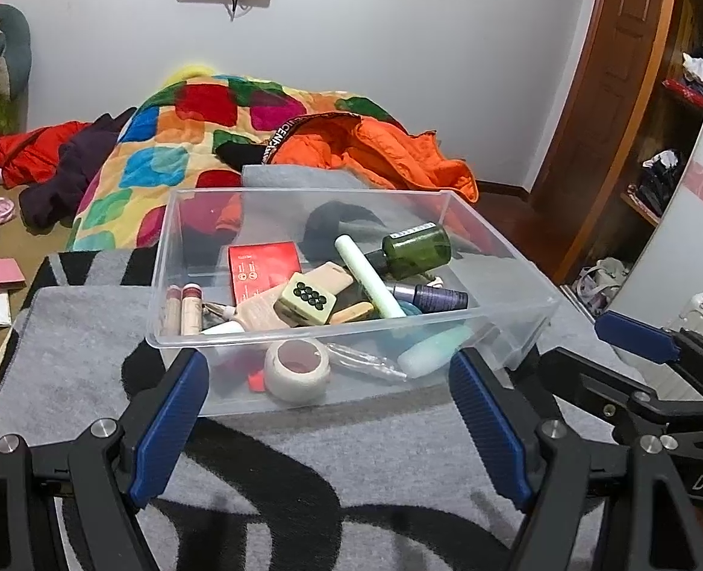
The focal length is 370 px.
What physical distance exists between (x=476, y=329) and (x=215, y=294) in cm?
19.5

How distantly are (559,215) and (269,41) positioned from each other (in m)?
1.972

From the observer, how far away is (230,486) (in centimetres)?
16.6

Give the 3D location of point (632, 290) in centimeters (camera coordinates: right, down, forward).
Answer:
(106.9, 4.3, 110.9)

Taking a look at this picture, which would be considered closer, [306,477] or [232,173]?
[306,477]

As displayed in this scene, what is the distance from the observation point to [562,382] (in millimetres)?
128

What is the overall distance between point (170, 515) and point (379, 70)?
190.4 centimetres

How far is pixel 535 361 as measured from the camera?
281 mm

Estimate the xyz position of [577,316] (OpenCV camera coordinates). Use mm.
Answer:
(248, 39, 352)

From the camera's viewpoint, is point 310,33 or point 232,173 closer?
point 232,173

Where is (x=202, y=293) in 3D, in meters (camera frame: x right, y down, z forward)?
(-0.112, 0.007, 0.263)

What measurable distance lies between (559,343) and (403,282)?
161 millimetres

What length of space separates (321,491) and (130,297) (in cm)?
19.5

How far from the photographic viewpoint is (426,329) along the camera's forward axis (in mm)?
195

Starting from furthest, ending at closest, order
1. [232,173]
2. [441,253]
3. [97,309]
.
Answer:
[232,173] → [441,253] → [97,309]

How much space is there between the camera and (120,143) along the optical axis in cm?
61.5

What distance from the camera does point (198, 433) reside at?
18.6 centimetres

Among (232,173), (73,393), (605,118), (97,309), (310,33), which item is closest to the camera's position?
(73,393)

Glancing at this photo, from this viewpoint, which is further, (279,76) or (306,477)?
(279,76)

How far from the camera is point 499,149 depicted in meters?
2.156

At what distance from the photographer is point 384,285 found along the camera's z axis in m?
0.273

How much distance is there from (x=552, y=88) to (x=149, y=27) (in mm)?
2343

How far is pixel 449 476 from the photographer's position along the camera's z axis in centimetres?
19.5
